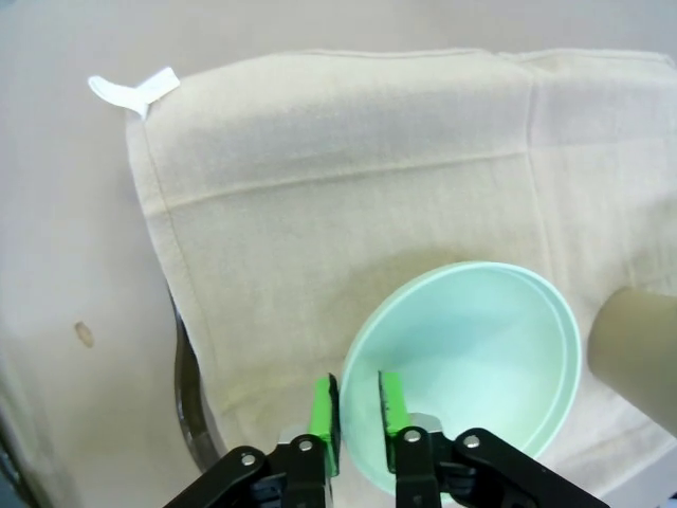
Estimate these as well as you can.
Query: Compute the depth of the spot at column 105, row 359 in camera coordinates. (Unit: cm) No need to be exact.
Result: The spot at column 105, row 359 sits 17 cm from the camera.
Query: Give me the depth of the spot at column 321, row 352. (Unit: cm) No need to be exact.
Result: From the lens, the spot at column 321, row 352 is about 18 cm away.
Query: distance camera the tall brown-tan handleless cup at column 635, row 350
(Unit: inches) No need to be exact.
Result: The tall brown-tan handleless cup at column 635, row 350 is at a depth of 6 in.
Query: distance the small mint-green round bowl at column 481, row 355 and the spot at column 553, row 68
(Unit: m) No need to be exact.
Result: Straight-line distance, the small mint-green round bowl at column 481, row 355 to the spot at column 553, row 68: 0.17 m.
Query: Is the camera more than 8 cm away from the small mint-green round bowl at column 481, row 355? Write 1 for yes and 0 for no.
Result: 1
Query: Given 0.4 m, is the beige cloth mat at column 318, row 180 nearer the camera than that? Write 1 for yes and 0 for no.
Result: 1
